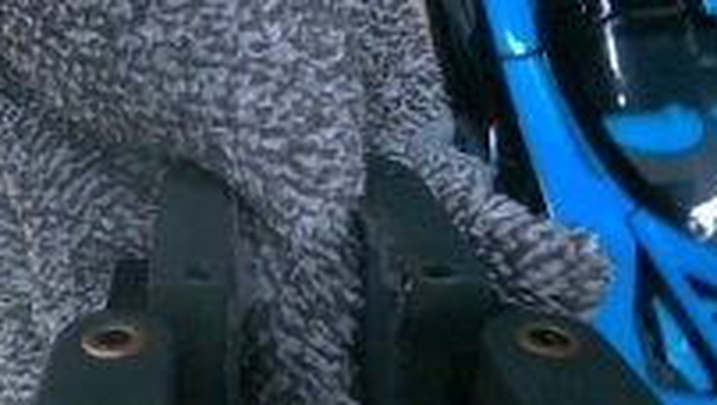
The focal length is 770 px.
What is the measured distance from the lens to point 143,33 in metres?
0.082

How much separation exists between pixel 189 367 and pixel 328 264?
2.0cm

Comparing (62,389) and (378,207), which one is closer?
(62,389)

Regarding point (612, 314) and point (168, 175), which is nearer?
point (168, 175)

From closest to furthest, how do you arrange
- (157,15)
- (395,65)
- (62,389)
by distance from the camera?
(62,389)
(157,15)
(395,65)

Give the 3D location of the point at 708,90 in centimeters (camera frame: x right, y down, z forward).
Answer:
(4.8, -1.6, 11.9)

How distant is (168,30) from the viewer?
0.269 ft

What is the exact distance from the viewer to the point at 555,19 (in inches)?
4.73

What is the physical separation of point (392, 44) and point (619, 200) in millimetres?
39

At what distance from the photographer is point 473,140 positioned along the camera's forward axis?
0.353 ft

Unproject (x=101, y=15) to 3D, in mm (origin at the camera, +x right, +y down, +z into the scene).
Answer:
(-29, -21, 82)

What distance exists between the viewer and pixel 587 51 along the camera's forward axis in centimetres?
11.9

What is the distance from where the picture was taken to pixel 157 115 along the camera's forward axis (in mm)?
86

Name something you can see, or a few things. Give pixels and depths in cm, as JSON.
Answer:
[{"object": "car", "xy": [683, 12], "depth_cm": 12.1}]

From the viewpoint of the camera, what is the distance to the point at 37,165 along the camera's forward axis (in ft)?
0.306

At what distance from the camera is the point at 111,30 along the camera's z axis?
82 mm

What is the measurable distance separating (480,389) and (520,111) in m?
0.055

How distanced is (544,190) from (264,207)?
4.6 centimetres
